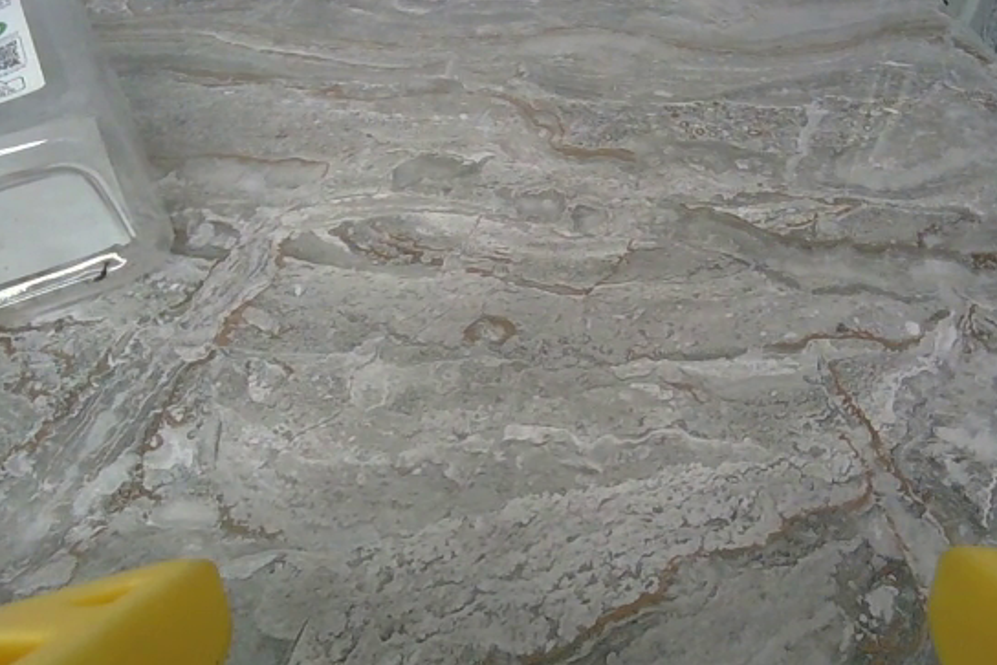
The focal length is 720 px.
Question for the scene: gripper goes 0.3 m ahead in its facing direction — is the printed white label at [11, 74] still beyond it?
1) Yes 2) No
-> 2)
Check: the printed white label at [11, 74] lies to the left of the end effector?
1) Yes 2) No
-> 1)
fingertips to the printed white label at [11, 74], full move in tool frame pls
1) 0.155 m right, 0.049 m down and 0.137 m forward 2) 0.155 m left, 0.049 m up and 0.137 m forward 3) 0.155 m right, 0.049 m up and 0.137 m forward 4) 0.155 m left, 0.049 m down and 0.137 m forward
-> 2)
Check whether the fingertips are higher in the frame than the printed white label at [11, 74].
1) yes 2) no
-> 2)
